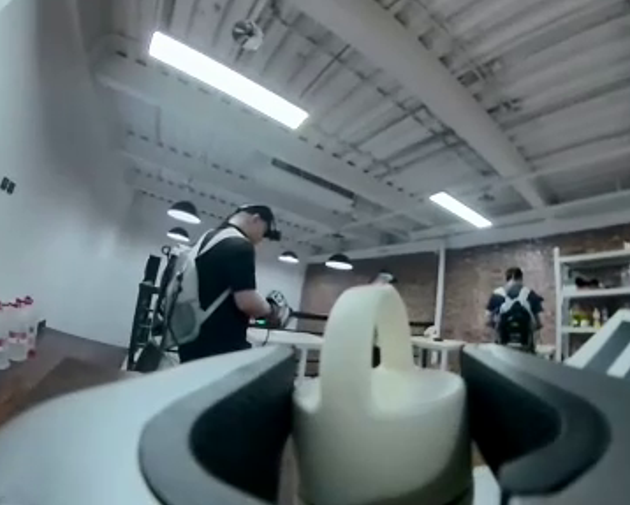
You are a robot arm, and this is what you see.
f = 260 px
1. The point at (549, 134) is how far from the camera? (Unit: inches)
I'd estimate 69.3 inches.
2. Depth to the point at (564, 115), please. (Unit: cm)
It's roughly 148.1 centimeters from the lens.
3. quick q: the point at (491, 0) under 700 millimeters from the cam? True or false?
False
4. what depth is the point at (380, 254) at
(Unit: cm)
543.1 centimeters from the camera.
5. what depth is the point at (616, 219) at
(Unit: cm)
Approximately 197.3 centimeters.
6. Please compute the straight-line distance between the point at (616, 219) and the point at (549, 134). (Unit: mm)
approx 1695 millimeters
